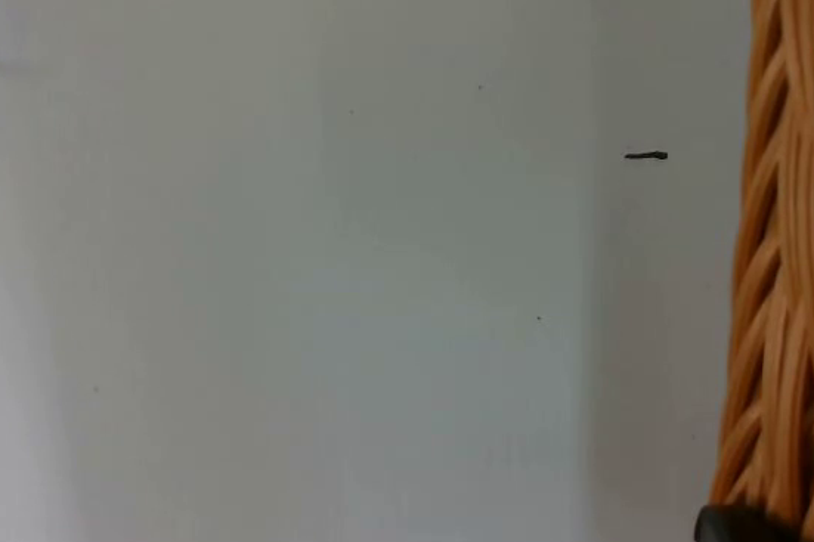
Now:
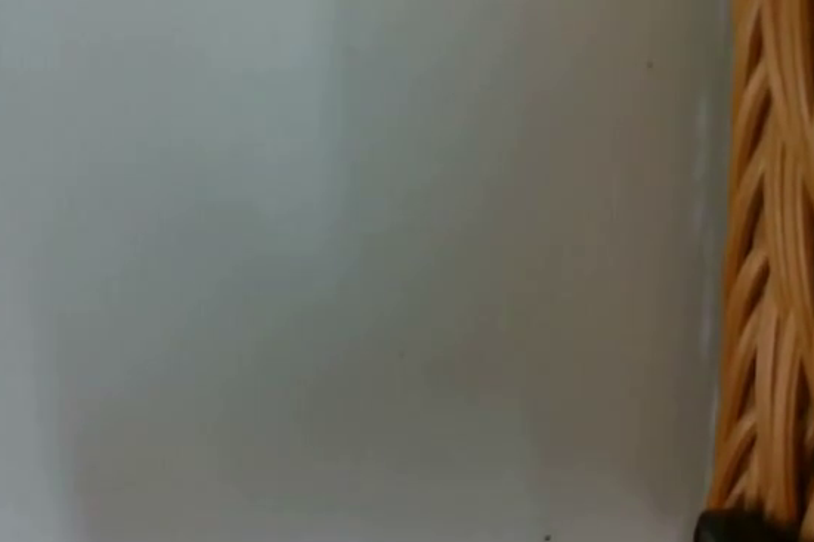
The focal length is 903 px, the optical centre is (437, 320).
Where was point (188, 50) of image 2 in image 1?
out of view
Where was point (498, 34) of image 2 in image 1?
out of view
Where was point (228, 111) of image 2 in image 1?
out of view
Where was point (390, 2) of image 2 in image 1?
out of view
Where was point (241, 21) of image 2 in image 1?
out of view
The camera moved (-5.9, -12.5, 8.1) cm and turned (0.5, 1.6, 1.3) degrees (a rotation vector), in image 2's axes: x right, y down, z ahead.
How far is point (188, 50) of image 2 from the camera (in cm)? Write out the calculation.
In image 1: out of view, so can't triangulate
Depth by eye ≈ 10.2 cm
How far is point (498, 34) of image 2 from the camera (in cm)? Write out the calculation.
In image 1: out of view, so can't triangulate
Depth by eye ≈ 11.6 cm
